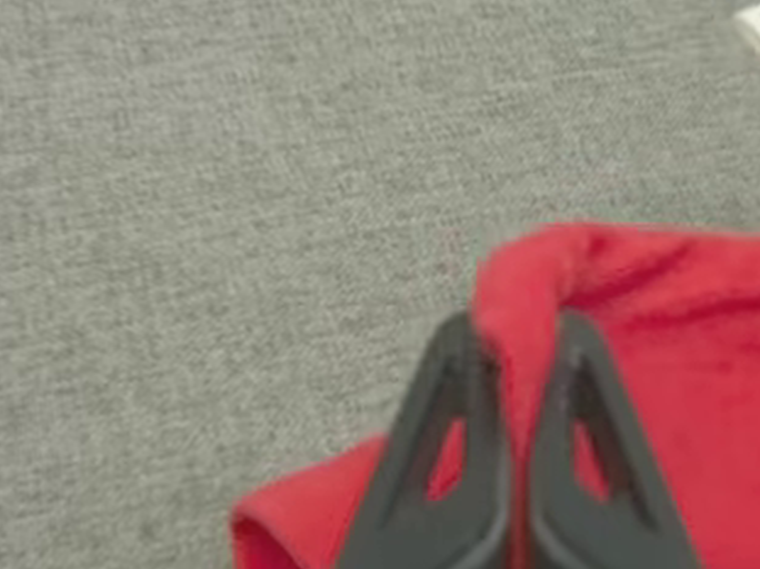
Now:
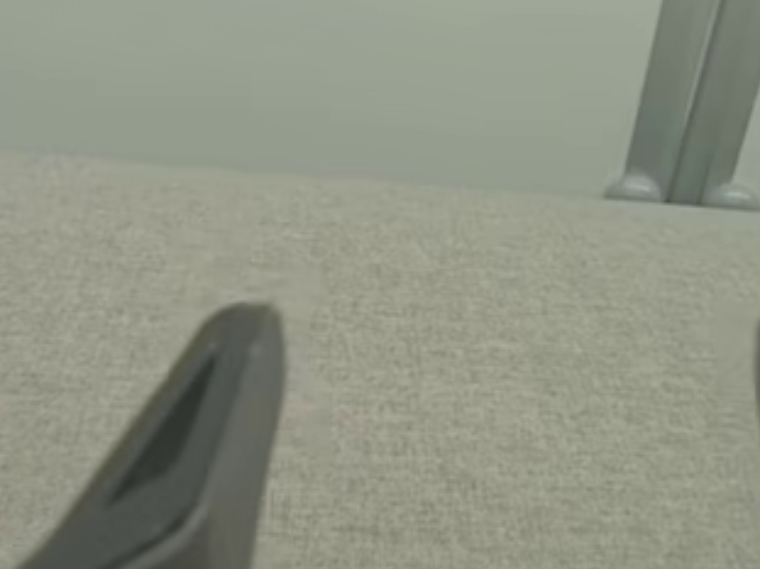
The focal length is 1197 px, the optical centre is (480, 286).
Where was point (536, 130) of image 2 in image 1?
out of view
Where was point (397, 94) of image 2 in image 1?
out of view
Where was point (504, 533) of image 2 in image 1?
[220, 360]
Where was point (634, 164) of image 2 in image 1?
out of view
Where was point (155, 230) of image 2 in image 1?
out of view
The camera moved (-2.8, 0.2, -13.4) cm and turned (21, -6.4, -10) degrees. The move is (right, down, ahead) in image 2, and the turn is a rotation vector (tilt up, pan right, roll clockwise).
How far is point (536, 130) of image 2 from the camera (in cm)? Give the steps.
In image 1: out of view, so can't triangulate
Estimated depth ≈ 75.5 cm
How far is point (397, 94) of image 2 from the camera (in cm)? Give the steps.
In image 1: out of view, so can't triangulate
Estimated depth ≈ 73.3 cm
